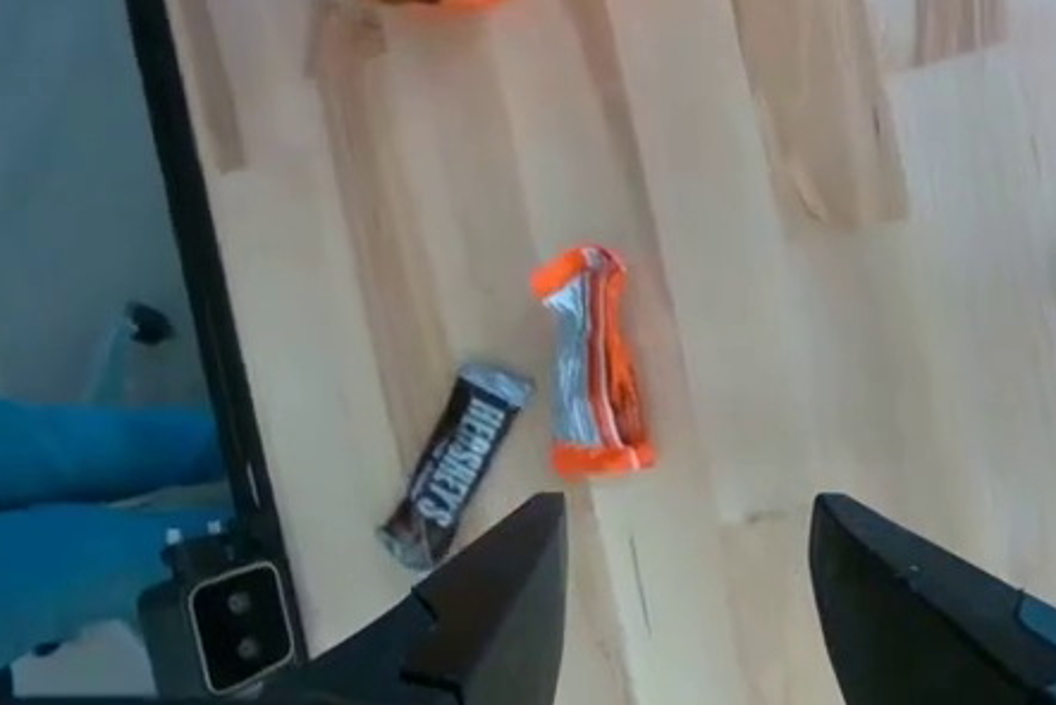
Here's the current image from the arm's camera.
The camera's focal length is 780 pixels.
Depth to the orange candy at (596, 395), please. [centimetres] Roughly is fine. 27 cm
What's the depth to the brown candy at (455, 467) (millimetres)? 297 mm
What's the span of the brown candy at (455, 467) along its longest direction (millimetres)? 85 mm
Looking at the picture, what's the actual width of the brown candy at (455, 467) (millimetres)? 26 mm
